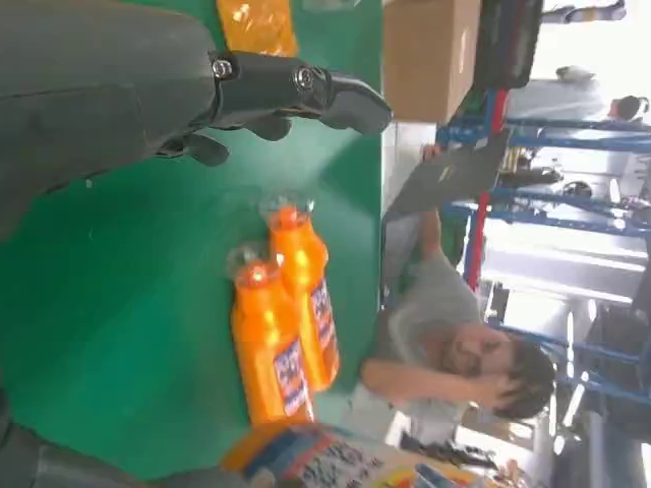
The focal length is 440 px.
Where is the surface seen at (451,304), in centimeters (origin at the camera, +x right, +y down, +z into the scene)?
(31.2, 15.2, 111.4)

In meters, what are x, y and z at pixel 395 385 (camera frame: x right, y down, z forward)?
(0.147, 0.303, 0.938)

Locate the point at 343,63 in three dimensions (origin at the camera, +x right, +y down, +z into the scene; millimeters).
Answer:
(24, -255, 617)

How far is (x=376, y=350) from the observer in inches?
40.56

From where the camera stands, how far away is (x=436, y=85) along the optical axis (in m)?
0.76

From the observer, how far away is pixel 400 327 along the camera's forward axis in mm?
1062

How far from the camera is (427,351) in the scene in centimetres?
103.5

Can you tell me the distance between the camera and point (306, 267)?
489mm

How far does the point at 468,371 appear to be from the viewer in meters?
0.97

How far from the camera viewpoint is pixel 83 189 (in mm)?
275

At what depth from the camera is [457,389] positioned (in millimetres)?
937

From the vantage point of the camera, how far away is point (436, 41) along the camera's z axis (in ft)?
2.38
